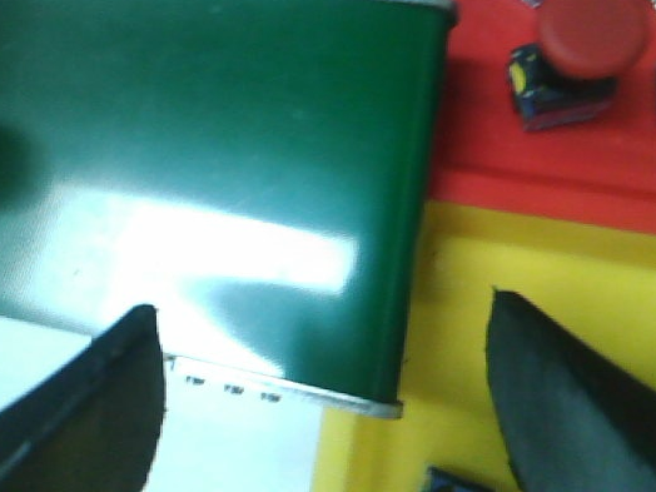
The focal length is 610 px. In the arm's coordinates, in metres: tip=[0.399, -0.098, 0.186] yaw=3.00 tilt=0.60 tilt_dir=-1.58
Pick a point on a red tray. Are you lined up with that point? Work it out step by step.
Red tray: at (621, 172)
Where the gripper would land if it went straight down: (360, 337)
Gap right in the image ≈ 0.115 m
Gap up in the image ≈ 0.069 m
Image right, in the arm's axes = (cos(yaw), sin(yaw)) = (cos(3.00), sin(3.00)) = (-0.990, 0.141)
Image up, in the arm's axes = (-sin(yaw), cos(yaw)) = (-0.141, -0.990)
Move = gap right × image right + gap up × image up = 0.115 × (-0.990, 0.141) + 0.069 × (-0.141, -0.990) = (-0.124, -0.052) m
Goal = tip + move = (0.399, -0.098) + (-0.124, -0.052) = (0.275, -0.150) m
Length of the move = √((-0.124)² + (-0.052)²) = 0.134 m
Lined up (within 0.02 m)? 0.134 ≥ 0.02, so no
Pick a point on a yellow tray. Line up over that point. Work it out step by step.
Yellow tray: at (641, 297)
Where the gripper would land if it went straight down: (360, 337)
Gap right in the image ≈ 0.119 m
Gap up in the image ≈ 0.015 m
Image right, in the arm's axes = (cos(yaw), sin(yaw)) = (cos(3.00), sin(3.00)) = (-0.990, 0.141)
Image up, in the arm's axes = (-sin(yaw), cos(yaw)) = (-0.141, -0.990)
Move = gap right × image right + gap up × image up = 0.119 × (-0.990, 0.141) + 0.015 × (-0.141, -0.990) = (-0.120, 0.002) m
Goal = tip + move = (0.399, -0.098) + (-0.120, 0.002) = (0.279, -0.096) m
Length of the move = √((-0.120)² + 0.002²) = 0.120 m
Lined up already (within 0.02 m)? 0.120 ≥ 0.02, so no
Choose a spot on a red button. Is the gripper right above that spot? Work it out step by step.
Red button: at (591, 25)
Where the gripper would land if it went straight down: (360, 337)
Gap right in the image ≈ 0.085 m
Gap up in the image ≈ 0.105 m
Image right, in the arm's axes = (cos(yaw), sin(yaw)) = (cos(3.00), sin(3.00)) = (-0.990, 0.141)
Image up, in the arm's axes = (-sin(yaw), cos(yaw)) = (-0.141, -0.990)
Move = gap right × image right + gap up × image up = 0.085 × (-0.990, 0.141) + 0.105 × (-0.141, -0.990) = (-0.099, -0.092) m
Goal = tip + move = (0.399, -0.098) + (-0.099, -0.092) = (0.300, -0.190) m
Length of the move = √((-0.099)² + (-0.092)²) = 0.135 m
Lined up (within 0.02 m)? 0.135 ≥ 0.02, so no
